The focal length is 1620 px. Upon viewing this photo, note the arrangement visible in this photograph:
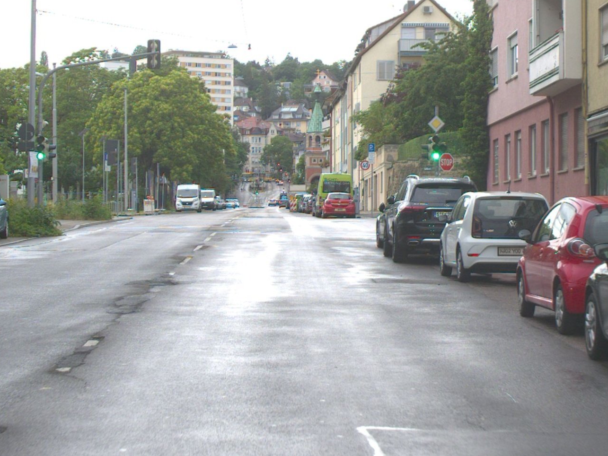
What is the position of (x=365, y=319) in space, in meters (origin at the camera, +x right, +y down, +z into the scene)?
(0.71, 1.05, 18.69)

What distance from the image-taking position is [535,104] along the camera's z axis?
161 ft

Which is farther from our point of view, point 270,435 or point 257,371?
point 257,371

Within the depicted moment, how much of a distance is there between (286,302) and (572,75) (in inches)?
770

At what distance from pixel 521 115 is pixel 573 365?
124 ft

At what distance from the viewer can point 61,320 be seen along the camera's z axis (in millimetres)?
18361

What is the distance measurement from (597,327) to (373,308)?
20.1 ft

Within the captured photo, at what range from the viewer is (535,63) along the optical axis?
48826mm

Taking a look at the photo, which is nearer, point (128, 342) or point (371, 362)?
point (371, 362)

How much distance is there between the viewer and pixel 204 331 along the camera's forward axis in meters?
17.1

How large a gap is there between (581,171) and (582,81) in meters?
3.72

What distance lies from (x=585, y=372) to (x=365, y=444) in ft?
16.0

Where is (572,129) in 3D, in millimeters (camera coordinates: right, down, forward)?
(7132, -2607, 43174)

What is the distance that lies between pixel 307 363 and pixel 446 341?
2.46 meters

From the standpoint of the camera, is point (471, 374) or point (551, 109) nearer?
point (471, 374)

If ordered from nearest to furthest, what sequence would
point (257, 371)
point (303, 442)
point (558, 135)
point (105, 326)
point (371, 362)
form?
point (303, 442)
point (257, 371)
point (371, 362)
point (105, 326)
point (558, 135)

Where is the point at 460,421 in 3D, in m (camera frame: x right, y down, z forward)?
(1.04, 1.28, 10.84)

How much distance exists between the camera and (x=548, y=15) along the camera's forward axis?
142 ft

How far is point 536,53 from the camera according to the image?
48684mm

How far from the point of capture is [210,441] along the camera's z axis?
9770 mm

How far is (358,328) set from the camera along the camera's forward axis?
17.3 meters

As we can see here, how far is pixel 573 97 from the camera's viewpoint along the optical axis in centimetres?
4290

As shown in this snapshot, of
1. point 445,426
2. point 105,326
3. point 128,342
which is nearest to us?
point 445,426
